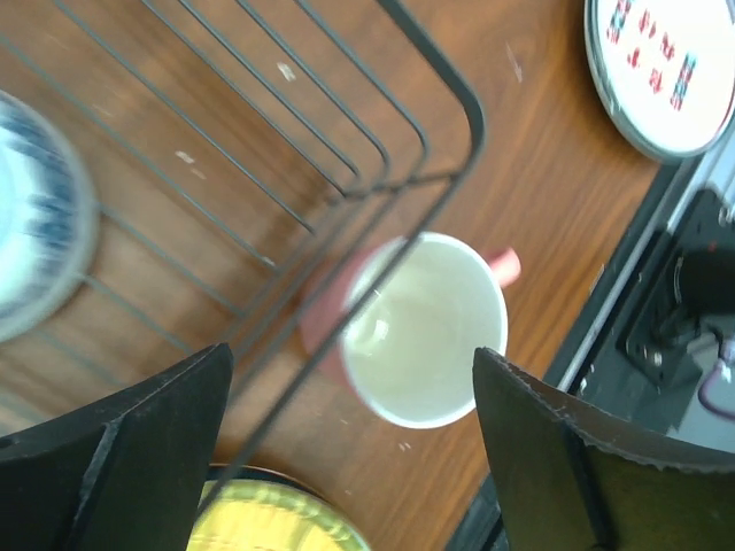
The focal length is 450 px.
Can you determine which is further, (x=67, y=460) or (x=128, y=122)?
(x=128, y=122)

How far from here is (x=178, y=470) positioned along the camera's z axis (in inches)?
4.14

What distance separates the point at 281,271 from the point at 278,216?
0.108ft

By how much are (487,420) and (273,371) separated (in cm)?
16.7

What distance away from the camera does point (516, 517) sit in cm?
10.1

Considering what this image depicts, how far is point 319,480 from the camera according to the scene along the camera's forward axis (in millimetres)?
275

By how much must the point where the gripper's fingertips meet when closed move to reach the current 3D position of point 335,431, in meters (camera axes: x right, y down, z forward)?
(-0.016, 0.071, 0.132)

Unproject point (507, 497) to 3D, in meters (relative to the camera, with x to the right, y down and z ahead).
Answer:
(0.032, 0.053, 0.108)

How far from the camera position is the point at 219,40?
25.4 cm

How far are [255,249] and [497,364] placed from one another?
0.587 ft

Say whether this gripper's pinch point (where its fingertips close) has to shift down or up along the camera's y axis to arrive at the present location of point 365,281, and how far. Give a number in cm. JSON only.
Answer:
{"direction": "up", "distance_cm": 2.3}

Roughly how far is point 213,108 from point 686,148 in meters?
0.40

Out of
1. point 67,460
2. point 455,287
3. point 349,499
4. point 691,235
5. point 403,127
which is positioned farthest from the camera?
point 691,235

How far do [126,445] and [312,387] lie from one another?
7.67 inches

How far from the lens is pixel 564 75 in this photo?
368 millimetres

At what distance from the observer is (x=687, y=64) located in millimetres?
417

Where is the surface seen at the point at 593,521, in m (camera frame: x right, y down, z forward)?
(0.033, 0.037, 0.067)

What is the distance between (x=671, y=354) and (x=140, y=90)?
45.4cm

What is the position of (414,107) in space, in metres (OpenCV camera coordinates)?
(0.027, -0.118, 0.307)

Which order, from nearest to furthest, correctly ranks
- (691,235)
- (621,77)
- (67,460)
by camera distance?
(67,460)
(621,77)
(691,235)

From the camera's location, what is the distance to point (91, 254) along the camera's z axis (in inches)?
8.94

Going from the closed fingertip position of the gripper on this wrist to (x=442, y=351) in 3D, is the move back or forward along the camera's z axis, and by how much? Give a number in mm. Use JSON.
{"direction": "forward", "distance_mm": 67}

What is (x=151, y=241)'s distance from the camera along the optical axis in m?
0.24

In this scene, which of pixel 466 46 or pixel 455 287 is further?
pixel 466 46

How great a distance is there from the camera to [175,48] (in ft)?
0.80

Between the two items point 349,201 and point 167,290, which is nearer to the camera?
point 167,290

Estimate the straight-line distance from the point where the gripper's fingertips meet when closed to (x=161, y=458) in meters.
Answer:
0.07
